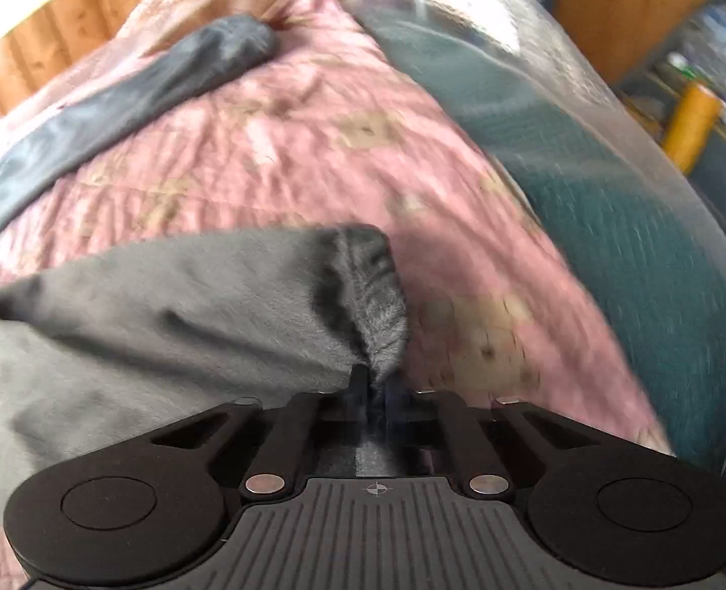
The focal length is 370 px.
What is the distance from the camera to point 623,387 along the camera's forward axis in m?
0.166

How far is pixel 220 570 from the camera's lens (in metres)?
0.037

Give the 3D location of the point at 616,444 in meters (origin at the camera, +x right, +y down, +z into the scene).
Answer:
(0.051, 0.031, 0.060)

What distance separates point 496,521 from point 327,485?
28 mm

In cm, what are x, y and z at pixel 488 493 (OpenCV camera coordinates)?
(2.0, 3.3, 5.3)

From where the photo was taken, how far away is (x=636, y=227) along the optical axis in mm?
234

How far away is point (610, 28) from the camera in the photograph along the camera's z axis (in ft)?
1.954

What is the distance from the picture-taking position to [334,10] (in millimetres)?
451

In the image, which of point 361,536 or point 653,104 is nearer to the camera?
point 361,536

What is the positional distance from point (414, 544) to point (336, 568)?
0.037 feet

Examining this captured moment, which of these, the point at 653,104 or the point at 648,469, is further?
the point at 653,104

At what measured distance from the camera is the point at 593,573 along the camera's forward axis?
0.033 m

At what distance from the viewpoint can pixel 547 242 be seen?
0.225 metres

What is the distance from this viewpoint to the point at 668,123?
2.076 feet

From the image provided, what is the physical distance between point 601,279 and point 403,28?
44.3cm

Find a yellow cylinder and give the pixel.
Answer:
(691,120)

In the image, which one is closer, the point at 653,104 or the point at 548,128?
the point at 548,128

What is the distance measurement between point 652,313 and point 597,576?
0.231 metres

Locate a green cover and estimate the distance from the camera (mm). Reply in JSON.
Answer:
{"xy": [602, 197], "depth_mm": 254}
